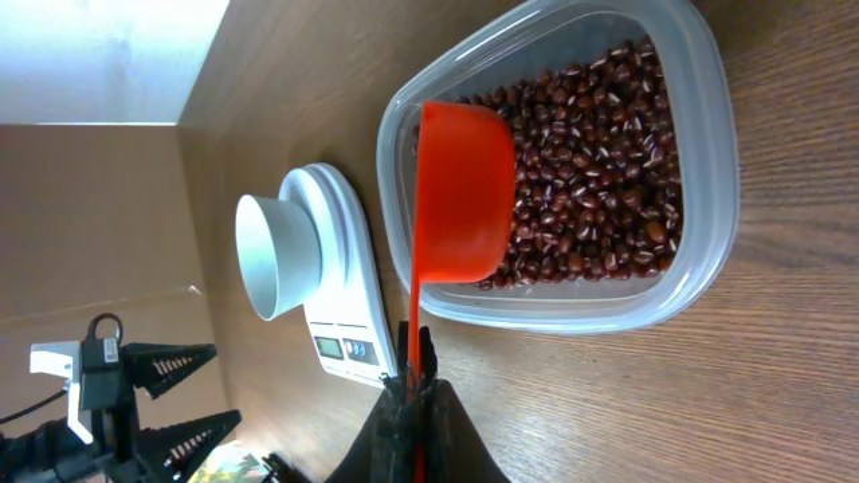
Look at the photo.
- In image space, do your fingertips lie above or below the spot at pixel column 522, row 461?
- Above.
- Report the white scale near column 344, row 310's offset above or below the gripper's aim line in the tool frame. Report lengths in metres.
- Down 0.165 metres.
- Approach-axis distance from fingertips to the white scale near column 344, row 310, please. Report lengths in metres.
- About 0.283 metres.
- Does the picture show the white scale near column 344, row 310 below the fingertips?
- No.
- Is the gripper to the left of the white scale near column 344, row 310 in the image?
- no
